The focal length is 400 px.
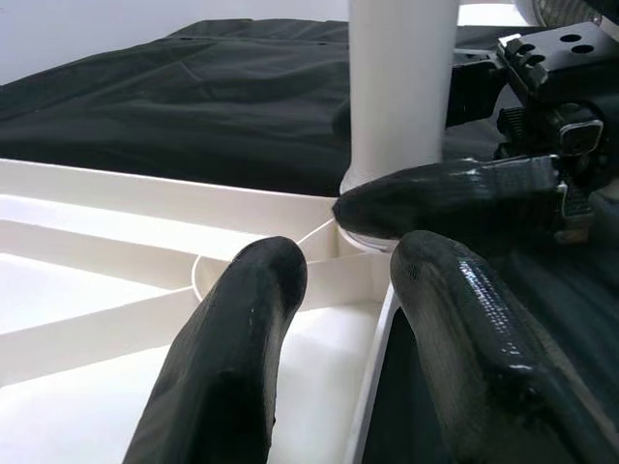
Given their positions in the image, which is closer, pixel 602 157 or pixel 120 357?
pixel 602 157

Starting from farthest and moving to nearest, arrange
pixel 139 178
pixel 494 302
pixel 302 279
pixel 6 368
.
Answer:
pixel 139 178, pixel 6 368, pixel 302 279, pixel 494 302

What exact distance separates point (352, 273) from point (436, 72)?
9.2 centimetres

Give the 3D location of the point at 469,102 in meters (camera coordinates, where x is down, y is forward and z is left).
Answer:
(-0.058, 0.177, -0.071)

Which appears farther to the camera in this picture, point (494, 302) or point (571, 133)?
point (571, 133)

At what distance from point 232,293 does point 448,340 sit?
0.123 ft

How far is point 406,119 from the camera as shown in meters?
0.131

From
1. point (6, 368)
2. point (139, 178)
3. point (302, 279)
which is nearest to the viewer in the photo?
point (302, 279)

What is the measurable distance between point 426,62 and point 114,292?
18.5cm

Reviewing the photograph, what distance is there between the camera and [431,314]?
0.073 m

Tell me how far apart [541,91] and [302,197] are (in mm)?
107

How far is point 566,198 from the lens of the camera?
119 mm

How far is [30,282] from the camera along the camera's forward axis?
8.55 inches

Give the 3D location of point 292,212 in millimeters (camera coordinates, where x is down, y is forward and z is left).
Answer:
(-10, 199, 10)

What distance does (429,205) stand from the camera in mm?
117

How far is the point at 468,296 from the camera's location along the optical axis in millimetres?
64

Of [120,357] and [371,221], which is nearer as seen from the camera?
[371,221]

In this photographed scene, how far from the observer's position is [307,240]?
198mm

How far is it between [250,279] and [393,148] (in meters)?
0.085

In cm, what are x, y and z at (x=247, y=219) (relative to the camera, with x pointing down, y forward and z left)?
(-0.7, 21.6, 3.6)

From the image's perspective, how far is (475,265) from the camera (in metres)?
0.071

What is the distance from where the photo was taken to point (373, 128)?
13.5 centimetres

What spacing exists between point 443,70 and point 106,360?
0.191m
